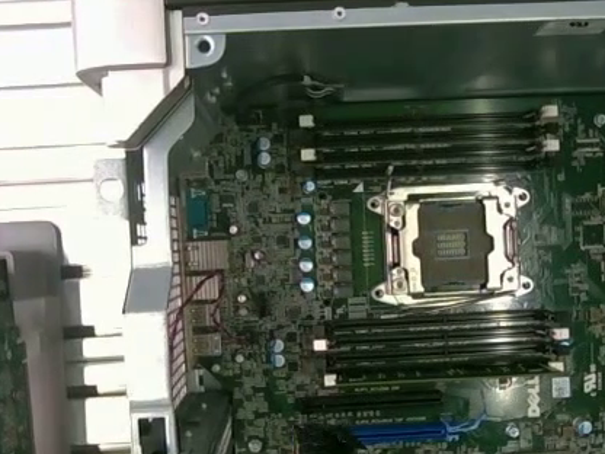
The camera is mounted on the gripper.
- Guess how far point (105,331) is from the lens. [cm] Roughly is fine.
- 37 centimetres
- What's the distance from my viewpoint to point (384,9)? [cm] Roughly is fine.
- 21 centimetres
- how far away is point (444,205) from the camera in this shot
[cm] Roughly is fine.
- 36 centimetres
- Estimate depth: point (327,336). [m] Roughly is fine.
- 0.35 metres
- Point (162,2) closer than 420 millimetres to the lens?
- yes
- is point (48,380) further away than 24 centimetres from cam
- yes
